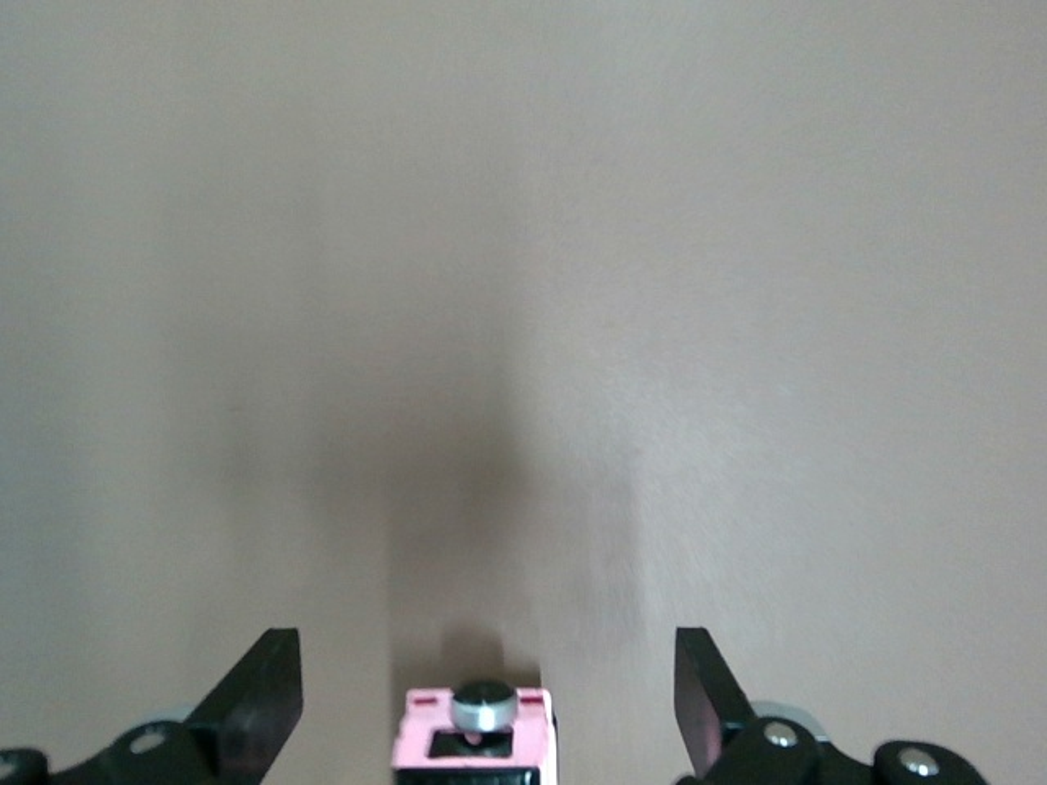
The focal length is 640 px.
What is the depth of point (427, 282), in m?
0.211
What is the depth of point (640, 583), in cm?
20.9
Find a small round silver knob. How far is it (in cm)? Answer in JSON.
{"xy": [485, 708], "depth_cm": 18.6}
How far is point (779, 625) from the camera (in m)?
0.208
